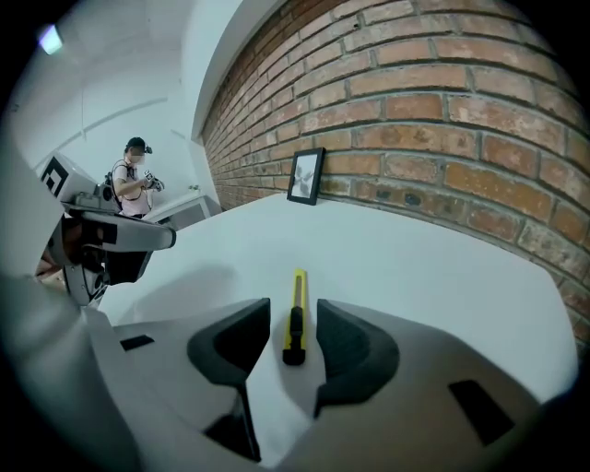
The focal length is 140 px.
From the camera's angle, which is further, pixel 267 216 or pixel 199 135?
pixel 199 135

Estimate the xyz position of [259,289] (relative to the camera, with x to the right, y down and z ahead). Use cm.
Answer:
(-4.4, 6.6, 15.5)

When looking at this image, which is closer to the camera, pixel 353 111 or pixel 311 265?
pixel 311 265

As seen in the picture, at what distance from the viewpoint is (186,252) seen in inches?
9.73

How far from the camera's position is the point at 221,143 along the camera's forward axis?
0.869 meters

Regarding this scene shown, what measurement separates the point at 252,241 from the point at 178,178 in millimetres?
1969

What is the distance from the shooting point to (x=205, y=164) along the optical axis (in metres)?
1.511

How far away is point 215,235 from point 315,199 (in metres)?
0.261

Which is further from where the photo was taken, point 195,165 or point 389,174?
point 195,165

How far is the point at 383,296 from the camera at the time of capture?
0.121 meters

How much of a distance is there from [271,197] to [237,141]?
1.611ft

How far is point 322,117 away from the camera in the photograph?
11.20 inches

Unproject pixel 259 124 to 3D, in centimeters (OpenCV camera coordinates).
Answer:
(-15.0, -44.5, 47.1)

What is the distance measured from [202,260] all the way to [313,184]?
30.2cm

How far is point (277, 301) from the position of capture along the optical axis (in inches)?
5.62

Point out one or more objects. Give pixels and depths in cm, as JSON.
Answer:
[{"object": "yellow utility knife", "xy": [300, 287], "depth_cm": 15.2}, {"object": "white tabletop", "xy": [416, 267], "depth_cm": 13.9}]

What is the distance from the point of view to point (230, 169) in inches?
35.49

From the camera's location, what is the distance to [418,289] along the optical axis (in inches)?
4.56
